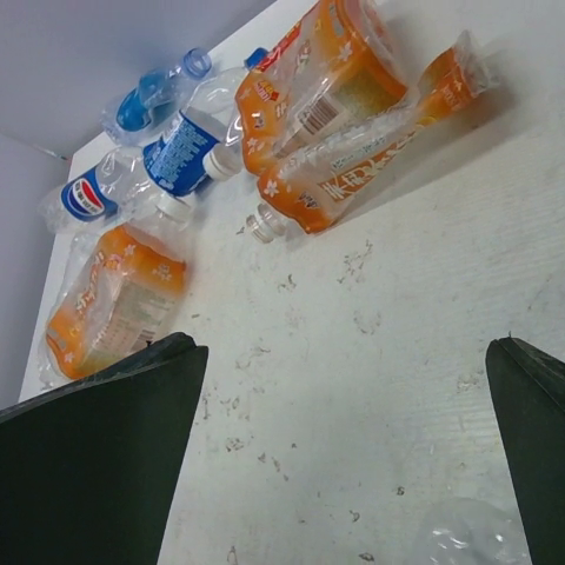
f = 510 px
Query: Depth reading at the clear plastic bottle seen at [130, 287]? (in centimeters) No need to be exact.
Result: about 47 centimetres
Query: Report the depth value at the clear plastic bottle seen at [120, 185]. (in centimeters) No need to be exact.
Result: about 60 centimetres
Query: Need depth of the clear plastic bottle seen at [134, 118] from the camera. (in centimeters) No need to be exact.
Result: about 63 centimetres
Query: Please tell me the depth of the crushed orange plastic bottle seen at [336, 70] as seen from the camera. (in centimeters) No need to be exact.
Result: about 36 centimetres
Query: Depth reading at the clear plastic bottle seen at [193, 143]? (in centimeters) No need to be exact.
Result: about 49 centimetres
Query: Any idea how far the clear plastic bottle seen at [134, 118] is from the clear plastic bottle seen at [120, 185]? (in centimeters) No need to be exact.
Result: about 9 centimetres
